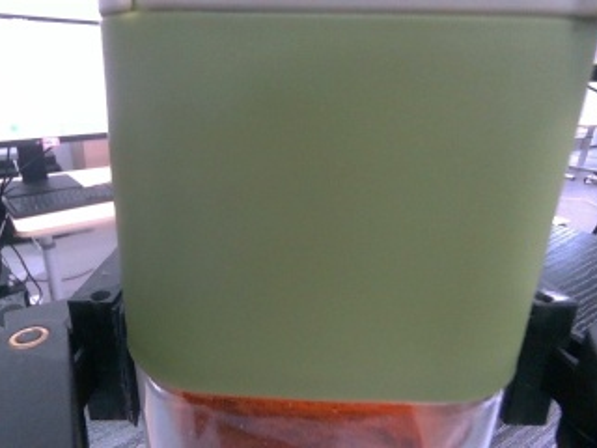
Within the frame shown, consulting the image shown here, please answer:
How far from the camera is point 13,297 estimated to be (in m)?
1.193

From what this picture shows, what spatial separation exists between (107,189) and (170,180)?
4.265 ft

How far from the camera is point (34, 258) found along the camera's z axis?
2.086 meters

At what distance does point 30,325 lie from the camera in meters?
0.069

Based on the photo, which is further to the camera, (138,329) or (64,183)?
(64,183)

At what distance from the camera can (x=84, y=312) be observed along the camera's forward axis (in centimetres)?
7.2

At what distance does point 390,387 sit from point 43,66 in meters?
1.368

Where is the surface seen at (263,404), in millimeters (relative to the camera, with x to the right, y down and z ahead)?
(-6, 29, 66)

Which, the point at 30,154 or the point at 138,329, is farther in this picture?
the point at 30,154

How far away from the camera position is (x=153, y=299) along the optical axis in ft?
0.196

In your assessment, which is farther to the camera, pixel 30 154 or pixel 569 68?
pixel 30 154

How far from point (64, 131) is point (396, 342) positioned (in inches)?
53.80

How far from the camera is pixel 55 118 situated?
114.7 centimetres

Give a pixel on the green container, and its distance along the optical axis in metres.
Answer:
(331, 208), 0.055 metres

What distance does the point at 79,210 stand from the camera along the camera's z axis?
1.051m

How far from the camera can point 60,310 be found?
0.075 m

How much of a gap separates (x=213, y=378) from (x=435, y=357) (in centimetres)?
3.5

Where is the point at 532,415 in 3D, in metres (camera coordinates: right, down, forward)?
(0.047, 0.039, 0.086)
